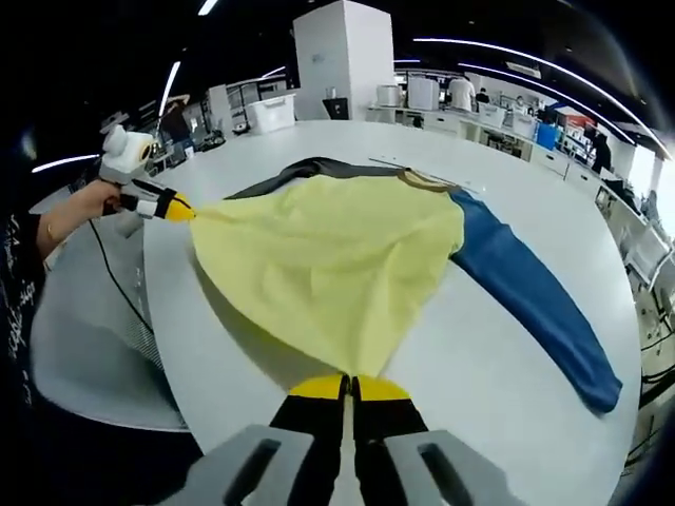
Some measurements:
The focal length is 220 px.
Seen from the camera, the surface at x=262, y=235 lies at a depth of 28.7cm.
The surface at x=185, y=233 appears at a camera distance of 35.0cm.
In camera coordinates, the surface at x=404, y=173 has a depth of 42.5cm.
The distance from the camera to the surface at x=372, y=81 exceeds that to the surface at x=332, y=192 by 176.2cm.
